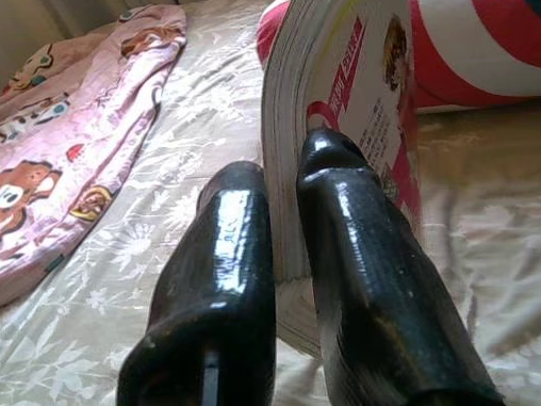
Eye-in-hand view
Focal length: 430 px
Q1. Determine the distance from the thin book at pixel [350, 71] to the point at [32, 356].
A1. Around 62.9cm

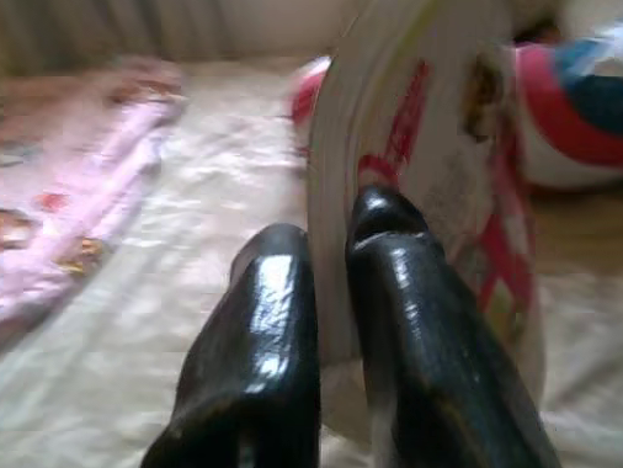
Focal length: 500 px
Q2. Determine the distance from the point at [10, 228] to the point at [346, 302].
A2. Around 92.0cm

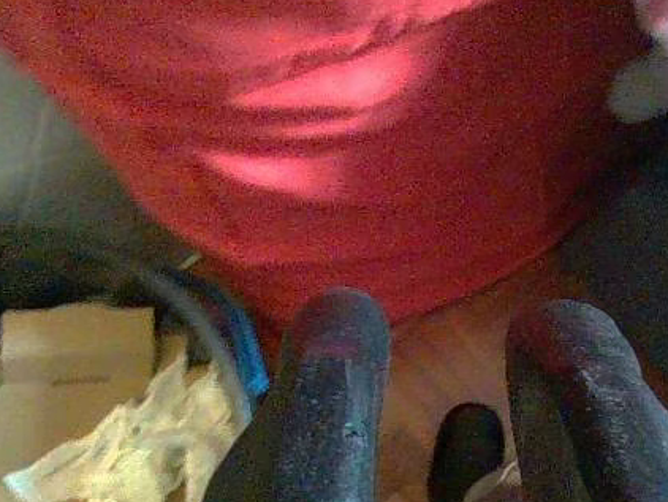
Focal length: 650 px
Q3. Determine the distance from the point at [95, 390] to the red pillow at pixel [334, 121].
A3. Around 32.3cm

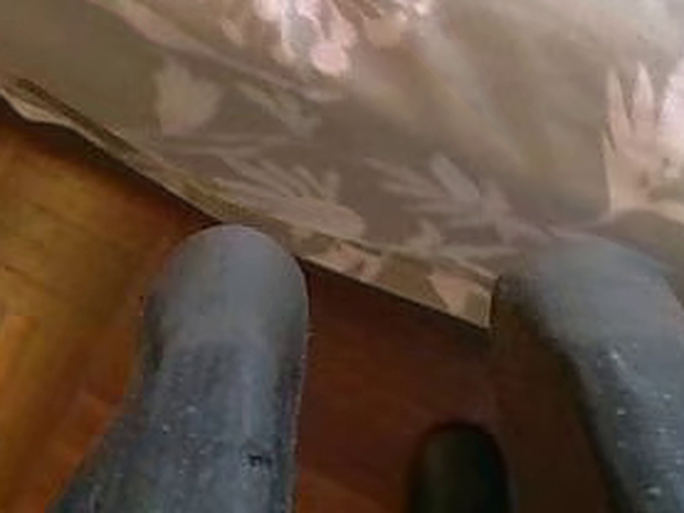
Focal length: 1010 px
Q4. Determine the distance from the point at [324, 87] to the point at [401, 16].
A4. Around 3.5cm

